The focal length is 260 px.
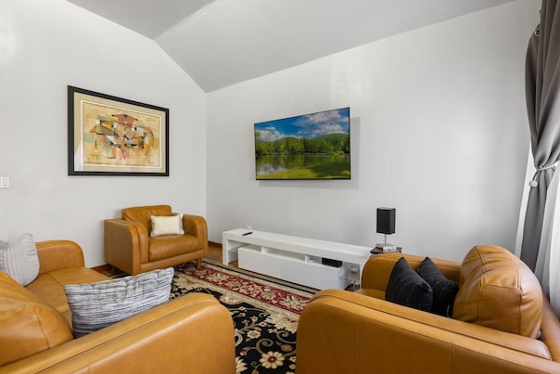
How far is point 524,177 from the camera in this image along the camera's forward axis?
2.30 meters

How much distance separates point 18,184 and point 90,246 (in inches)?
41.8

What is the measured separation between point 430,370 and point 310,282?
80.8 inches

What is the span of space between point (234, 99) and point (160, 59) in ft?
4.13

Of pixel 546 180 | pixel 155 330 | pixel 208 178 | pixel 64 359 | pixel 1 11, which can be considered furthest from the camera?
pixel 208 178

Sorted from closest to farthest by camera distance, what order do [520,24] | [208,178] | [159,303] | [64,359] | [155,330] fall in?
[64,359], [155,330], [159,303], [520,24], [208,178]

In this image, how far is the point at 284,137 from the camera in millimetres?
3714

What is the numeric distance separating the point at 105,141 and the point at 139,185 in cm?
75

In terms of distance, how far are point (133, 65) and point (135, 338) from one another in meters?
3.99

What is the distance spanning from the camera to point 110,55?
351 cm

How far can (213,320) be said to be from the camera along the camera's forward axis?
1140 mm

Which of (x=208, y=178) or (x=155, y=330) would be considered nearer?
(x=155, y=330)

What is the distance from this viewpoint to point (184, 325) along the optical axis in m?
1.04

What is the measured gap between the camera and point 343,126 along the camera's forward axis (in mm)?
3159

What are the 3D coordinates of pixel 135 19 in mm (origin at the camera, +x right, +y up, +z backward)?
(-1943, 2253, -3464)

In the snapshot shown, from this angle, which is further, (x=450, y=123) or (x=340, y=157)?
(x=340, y=157)

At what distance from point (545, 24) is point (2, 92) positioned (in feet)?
16.0

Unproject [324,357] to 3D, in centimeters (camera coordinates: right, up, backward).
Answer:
(21, -78, -119)

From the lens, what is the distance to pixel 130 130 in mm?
3739

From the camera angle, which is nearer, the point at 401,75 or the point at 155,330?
the point at 155,330

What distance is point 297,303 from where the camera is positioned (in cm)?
255

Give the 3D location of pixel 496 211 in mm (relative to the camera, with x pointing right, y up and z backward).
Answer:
(2046, -226, -2427)

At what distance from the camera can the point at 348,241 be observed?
3276mm
